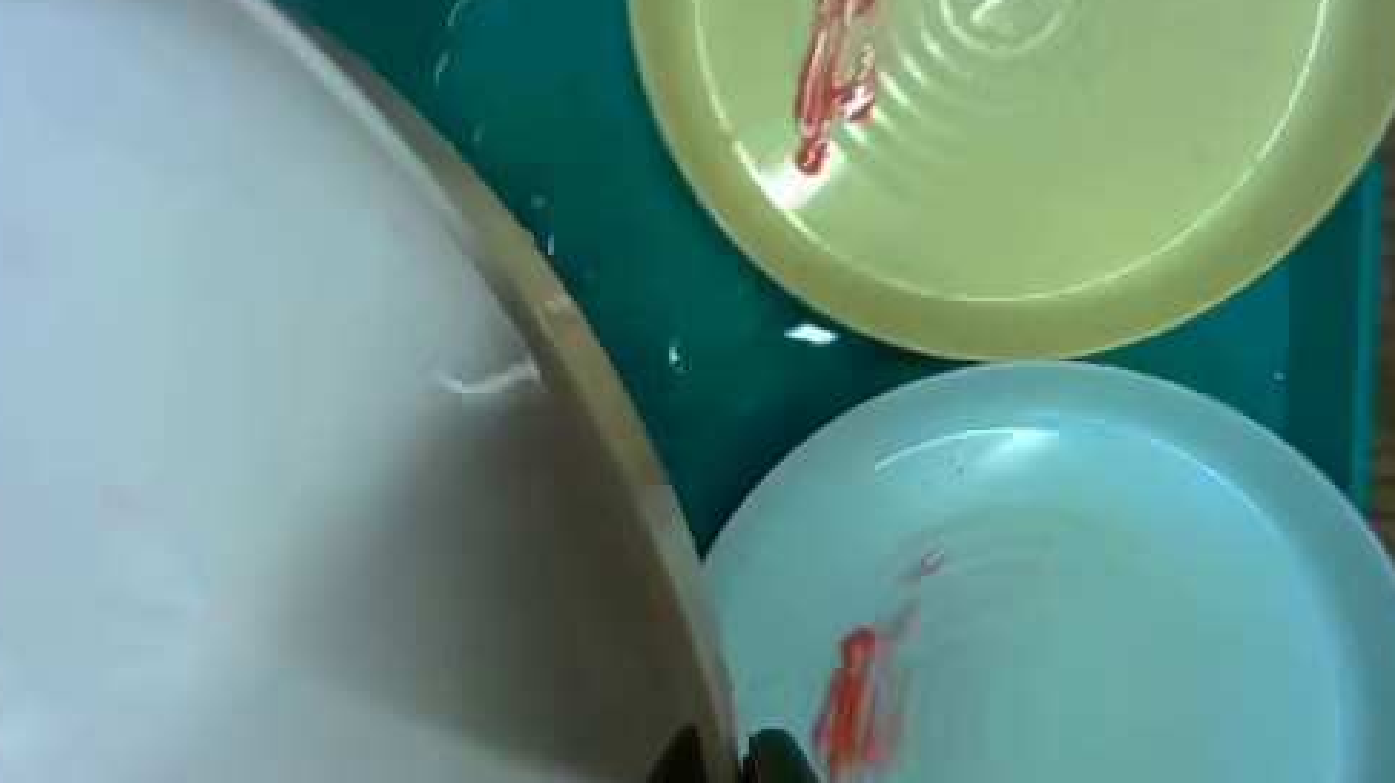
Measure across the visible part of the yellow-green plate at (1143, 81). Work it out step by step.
Real span ≈ 16.7 cm
Edges: (673, 146), (1370, 146)
Span in pixels = 1370 - 673 = 697 px
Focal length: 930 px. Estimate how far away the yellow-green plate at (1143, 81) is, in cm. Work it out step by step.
Depth = focal length · real span / span in pixels = 930 · 16.7 / 697 = 22.3 cm
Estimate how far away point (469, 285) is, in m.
0.102
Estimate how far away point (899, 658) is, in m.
0.248
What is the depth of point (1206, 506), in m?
0.238
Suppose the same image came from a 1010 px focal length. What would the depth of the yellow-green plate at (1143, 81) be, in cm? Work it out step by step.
Depth = focal length · real span / span in pixels = 1010 · 16.7 / 697 = 24.2 cm
